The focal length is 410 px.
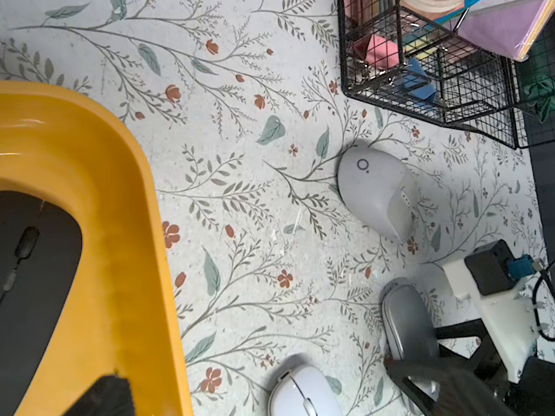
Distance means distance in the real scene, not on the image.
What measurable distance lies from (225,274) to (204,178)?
2.60 inches

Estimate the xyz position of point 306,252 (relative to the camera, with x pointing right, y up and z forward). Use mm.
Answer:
(24, -33, 349)

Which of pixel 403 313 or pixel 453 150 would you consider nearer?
pixel 403 313

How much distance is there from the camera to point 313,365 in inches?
12.90

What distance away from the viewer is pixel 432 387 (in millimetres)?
378

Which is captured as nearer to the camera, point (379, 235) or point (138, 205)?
point (138, 205)

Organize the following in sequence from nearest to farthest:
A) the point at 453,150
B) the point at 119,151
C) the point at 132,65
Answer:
1. the point at 119,151
2. the point at 132,65
3. the point at 453,150

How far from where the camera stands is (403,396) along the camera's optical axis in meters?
0.41

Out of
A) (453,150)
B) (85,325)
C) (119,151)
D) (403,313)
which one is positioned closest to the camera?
(119,151)

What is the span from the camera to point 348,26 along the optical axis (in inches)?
16.12

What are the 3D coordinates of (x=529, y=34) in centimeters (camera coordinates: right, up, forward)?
(24.8, 16.1, 38.6)

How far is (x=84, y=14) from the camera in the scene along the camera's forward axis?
24.9cm

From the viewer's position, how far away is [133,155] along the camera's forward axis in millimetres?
196

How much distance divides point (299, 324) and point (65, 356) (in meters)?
0.17

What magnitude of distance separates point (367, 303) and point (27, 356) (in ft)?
0.91

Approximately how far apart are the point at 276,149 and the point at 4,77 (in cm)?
19.3

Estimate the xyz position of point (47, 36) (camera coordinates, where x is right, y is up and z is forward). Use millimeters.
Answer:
(-138, 97, 236)

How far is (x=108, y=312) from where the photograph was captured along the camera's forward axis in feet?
0.79

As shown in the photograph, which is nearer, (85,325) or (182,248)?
(85,325)

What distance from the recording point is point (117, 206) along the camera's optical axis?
220 mm

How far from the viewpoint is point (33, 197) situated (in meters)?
0.21

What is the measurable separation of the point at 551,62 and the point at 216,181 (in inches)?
15.02

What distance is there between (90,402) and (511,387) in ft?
1.10
